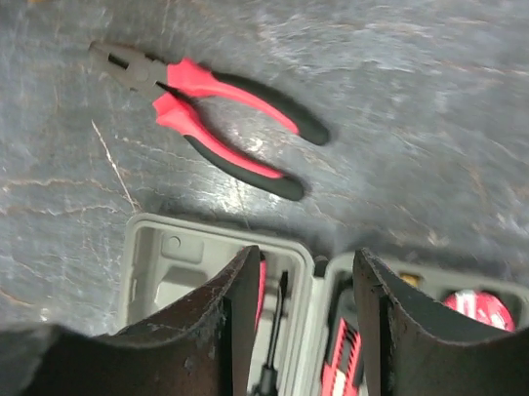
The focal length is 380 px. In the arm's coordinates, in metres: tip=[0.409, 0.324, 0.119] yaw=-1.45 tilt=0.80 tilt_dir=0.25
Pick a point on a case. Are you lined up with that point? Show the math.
Case: at (172, 255)
Where the gripper would land, going straight down: (326, 223)
Gap right in the image: about -0.108 m
Gap up in the image: about -0.024 m
Image right, in the arm's axes = (cos(yaw), sin(yaw)) = (cos(-1.45), sin(-1.45)) = (0.121, -0.993)
Image up, in the arm's axes = (-sin(yaw), cos(yaw)) = (0.993, 0.121)
Move = gap right * image right + gap up * image up = -0.108 * (0.121, -0.993) + (-0.024) * (0.993, 0.121) = (-0.037, 0.104) m
Goal = tip + move = (0.409, 0.324) + (-0.037, 0.104) = (0.372, 0.428) m
Distance to move = sqrt((-0.037)^2 + 0.104^2) = 0.110 m
Lined up (within 0.02 m)? 0.110 >= 0.02, so no
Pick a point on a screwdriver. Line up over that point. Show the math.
Screwdriver: at (265, 394)
Where the gripper would land, going straight down: (326, 223)
Gap right in the image: about -0.038 m
Gap up in the image: about -0.111 m
Image right, in the arm's axes = (cos(yaw), sin(yaw)) = (cos(-1.45), sin(-1.45)) = (0.121, -0.993)
Image up, in the arm's axes = (-sin(yaw), cos(yaw)) = (0.993, 0.121)
Move = gap right * image right + gap up * image up = -0.038 * (0.121, -0.993) + (-0.111) * (0.993, 0.121) = (-0.115, 0.024) m
Goal = tip + move = (0.409, 0.324) + (-0.115, 0.024) = (0.294, 0.348) m
Distance to move = sqrt((-0.115)^2 + 0.024^2) = 0.117 m
Lined up to begin with (within 0.02 m)? 0.117 >= 0.02, so no
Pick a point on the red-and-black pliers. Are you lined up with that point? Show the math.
Red-and-black pliers: at (143, 74)
Where the gripper would land, going straight down: (326, 223)
Gap right in the image: about -0.111 m
Gap up in the image: about 0.093 m
Image right, in the arm's axes = (cos(yaw), sin(yaw)) = (cos(-1.45), sin(-1.45)) = (0.121, -0.993)
Image up, in the arm's axes = (-sin(yaw), cos(yaw)) = (0.993, 0.121)
Move = gap right * image right + gap up * image up = -0.111 * (0.121, -0.993) + 0.093 * (0.993, 0.121) = (0.079, 0.121) m
Goal = tip + move = (0.409, 0.324) + (0.079, 0.121) = (0.488, 0.445) m
Distance to move = sqrt(0.079^2 + 0.121^2) = 0.145 m
Lined up (within 0.02 m)? 0.145 >= 0.02, so no
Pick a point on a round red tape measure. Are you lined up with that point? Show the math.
Round red tape measure: at (482, 306)
Where the gripper would land, going straight down: (326, 223)
Gap right in the image: about 0.093 m
Gap up in the image: about -0.046 m
Image right, in the arm's axes = (cos(yaw), sin(yaw)) = (cos(-1.45), sin(-1.45)) = (0.121, -0.993)
Image up, in the arm's axes = (-sin(yaw), cos(yaw)) = (0.993, 0.121)
Move = gap right * image right + gap up * image up = 0.093 * (0.121, -0.993) + (-0.046) * (0.993, 0.121) = (-0.034, -0.098) m
Goal = tip + move = (0.409, 0.324) + (-0.034, -0.098) = (0.375, 0.226) m
Distance to move = sqrt((-0.034)^2 + (-0.098)^2) = 0.104 m
Lined up (within 0.02 m)? 0.104 >= 0.02, so no
